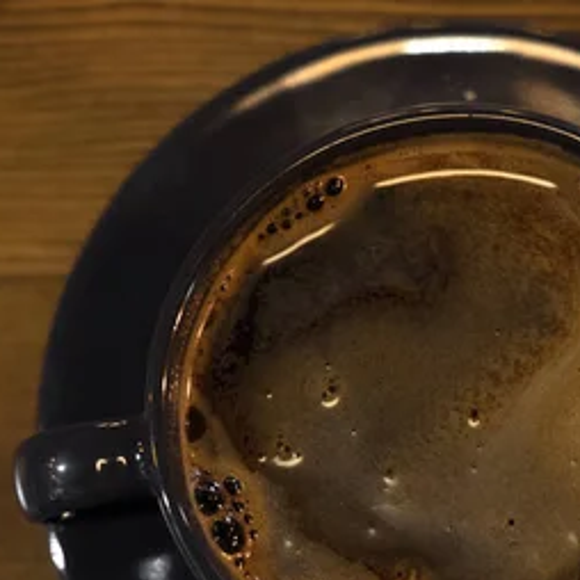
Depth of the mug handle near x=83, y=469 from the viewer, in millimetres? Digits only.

339

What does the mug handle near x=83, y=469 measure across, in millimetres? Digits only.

14

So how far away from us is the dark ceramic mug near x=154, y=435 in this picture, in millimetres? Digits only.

338

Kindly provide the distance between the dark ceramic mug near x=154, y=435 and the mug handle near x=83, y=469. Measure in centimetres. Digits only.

1.3

